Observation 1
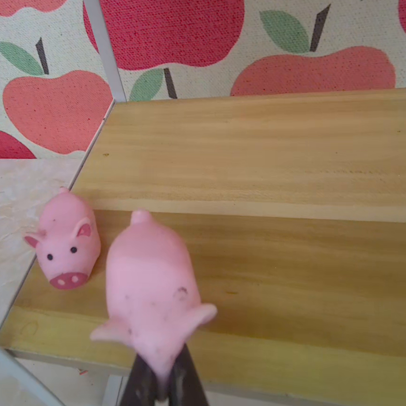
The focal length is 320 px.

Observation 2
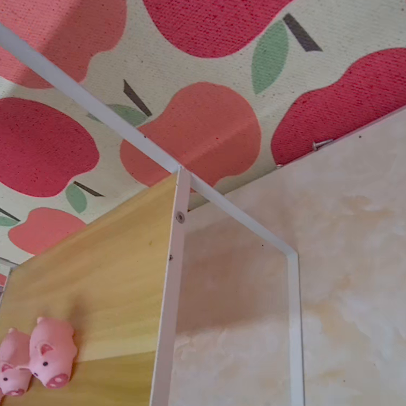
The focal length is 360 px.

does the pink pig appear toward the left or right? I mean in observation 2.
Left
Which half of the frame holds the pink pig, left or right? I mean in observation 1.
Left
